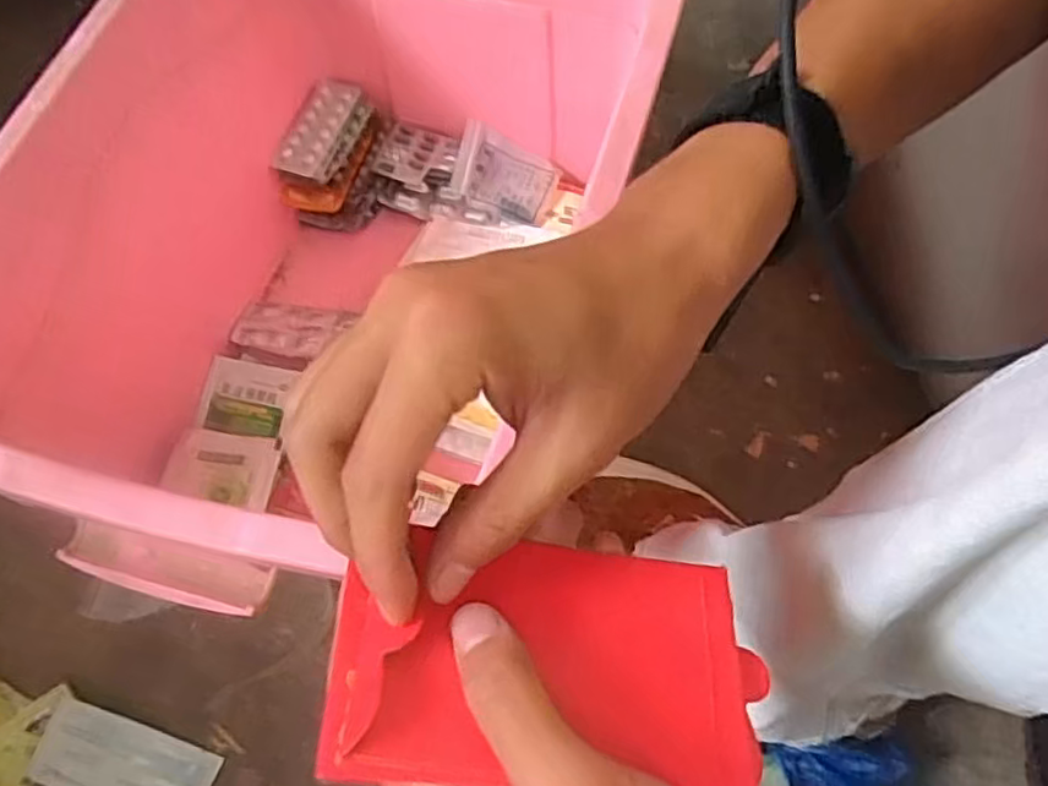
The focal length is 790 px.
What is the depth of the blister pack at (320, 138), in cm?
65.5
